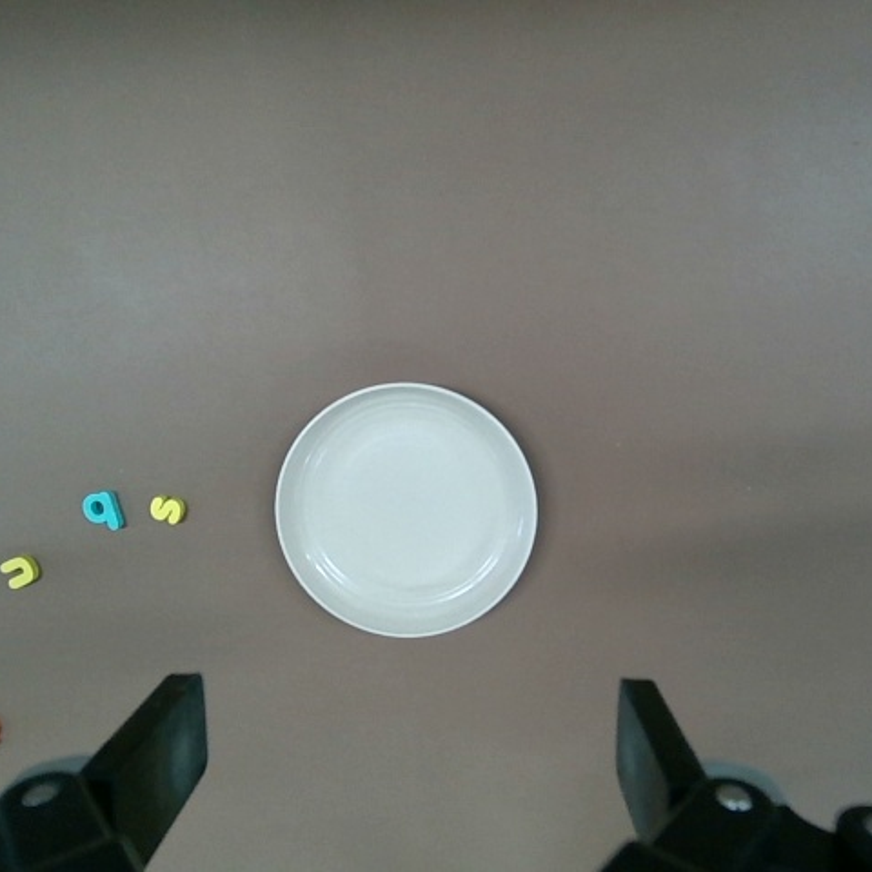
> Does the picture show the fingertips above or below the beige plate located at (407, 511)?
Below
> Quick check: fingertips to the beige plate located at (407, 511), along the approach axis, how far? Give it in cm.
38.8cm
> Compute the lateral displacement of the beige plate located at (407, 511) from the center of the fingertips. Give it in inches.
Left: 1.2in
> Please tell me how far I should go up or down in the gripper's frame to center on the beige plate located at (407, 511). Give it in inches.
Down: 1.7in
